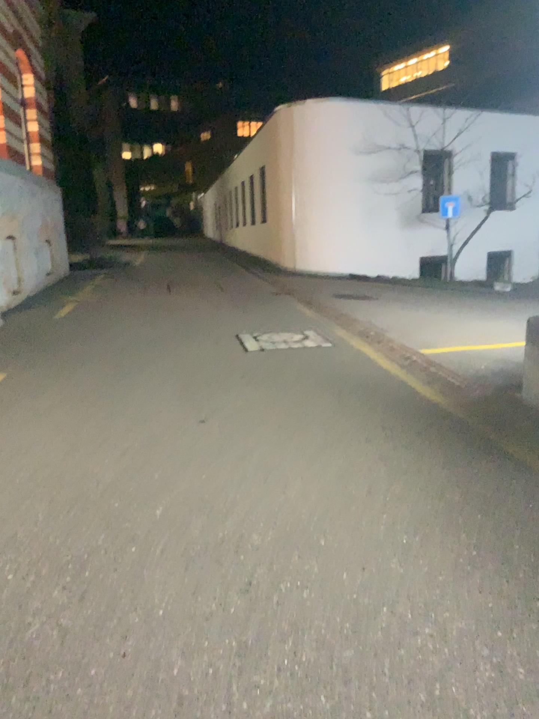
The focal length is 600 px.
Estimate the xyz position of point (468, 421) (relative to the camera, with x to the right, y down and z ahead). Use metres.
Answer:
(1.48, 0.52, 4.45)

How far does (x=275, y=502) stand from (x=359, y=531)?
512 millimetres

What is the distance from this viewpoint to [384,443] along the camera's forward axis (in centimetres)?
408

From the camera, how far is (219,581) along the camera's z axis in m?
2.57

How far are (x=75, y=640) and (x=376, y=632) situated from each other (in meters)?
1.11

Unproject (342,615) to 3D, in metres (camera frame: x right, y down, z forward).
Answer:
(0.29, 1.02, 2.34)

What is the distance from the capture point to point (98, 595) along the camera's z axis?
247cm

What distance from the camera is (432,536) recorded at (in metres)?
2.92

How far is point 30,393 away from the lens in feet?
16.4

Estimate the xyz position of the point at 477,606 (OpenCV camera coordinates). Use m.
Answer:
(0.83, 1.02, 2.40)

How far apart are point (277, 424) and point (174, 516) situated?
1.46 m

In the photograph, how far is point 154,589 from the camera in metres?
2.51

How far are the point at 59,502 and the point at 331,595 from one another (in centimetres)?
163

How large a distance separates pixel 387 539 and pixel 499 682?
93 cm

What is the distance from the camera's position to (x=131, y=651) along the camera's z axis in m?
2.14

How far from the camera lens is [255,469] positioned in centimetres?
369

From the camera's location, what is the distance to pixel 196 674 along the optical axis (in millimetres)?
2045
